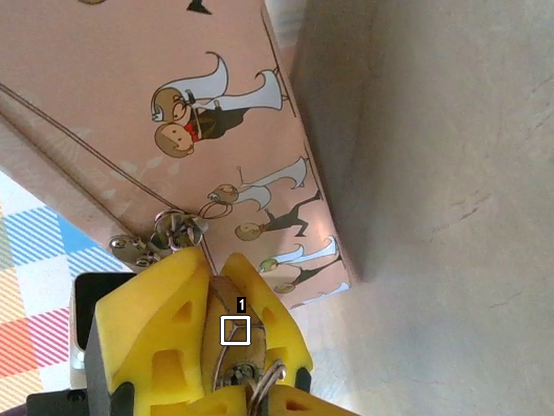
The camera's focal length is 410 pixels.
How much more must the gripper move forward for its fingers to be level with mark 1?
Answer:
0.9 cm
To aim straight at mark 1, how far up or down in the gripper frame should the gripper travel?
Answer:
1.4 cm up
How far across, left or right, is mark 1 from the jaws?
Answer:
0.5 cm left
